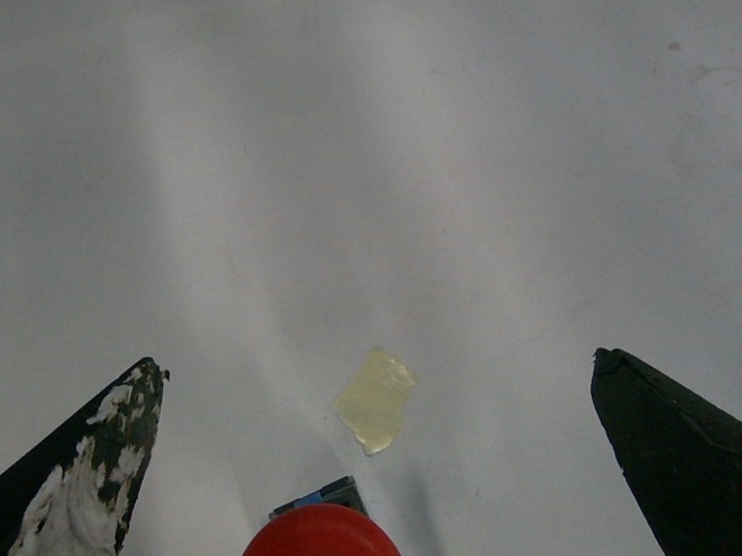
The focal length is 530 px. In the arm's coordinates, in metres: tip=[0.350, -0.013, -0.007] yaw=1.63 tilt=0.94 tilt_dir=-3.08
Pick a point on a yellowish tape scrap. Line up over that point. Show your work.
Yellowish tape scrap: pixel (376, 400)
Where the gripper would land: (366, 423)
Offset right in the picture: about 0.003 m
Offset up in the picture: about 0.008 m
Picture right, in the arm's axes = (cos(yaw), sin(yaw)) = (cos(1.63), sin(1.63)) = (-0.059, 0.998)
Picture up, in the arm's axes = (-sin(yaw), cos(yaw)) = (-0.998, -0.059)
Move = offset right * picture right + offset up * picture up = 0.003 * (-0.059, 0.998) + 0.008 * (-0.998, -0.059) = (-0.008, 0.003) m
New position = tip + move = (0.350, -0.013) + (-0.008, 0.003) = (0.342, -0.010) m
Length of the move = sqrt((-0.008)^2 + 0.003^2) = 0.009 m
Lined up to begin with (within 0.02 m)? 0.009 < 0.02, so yes
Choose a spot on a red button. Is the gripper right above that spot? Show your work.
Red button: pixel (320, 529)
Where the gripper would land: (366, 423)
Offset right in the picture: about -0.014 m
Offset up in the picture: about -0.028 m
Picture right, in the arm's axes = (cos(yaw), sin(yaw)) = (cos(1.63), sin(1.63)) = (-0.059, 0.998)
Picture up, in the arm's axes = (-sin(yaw), cos(yaw)) = (-0.998, -0.059)
Move = offset right * picture right + offset up * picture up = -0.014 * (-0.059, 0.998) + (-0.028) * (-0.998, -0.059) = (0.029, -0.012) m
New position = tip + move = (0.350, -0.013) + (0.029, -0.012) = (0.379, -0.025) m
Length of the move = sqrt(0.029^2 + (-0.012)^2) = 0.031 m
Lined up (within 0.02 m)? 0.031 >= 0.02, so no
